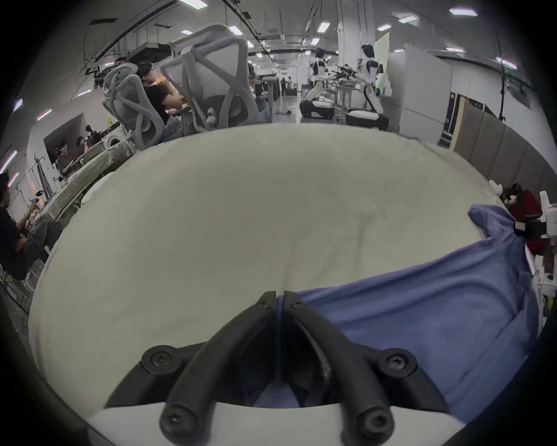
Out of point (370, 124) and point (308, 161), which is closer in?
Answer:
Point (308, 161) sits closer.
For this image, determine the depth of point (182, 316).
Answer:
13.7 cm.
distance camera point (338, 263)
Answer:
The depth is 17.6 cm.
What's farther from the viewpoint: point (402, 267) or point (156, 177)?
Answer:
Point (156, 177).
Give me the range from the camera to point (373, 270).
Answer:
16.5 cm, roughly.
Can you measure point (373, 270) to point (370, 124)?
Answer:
About 277.8 cm, straight-line.
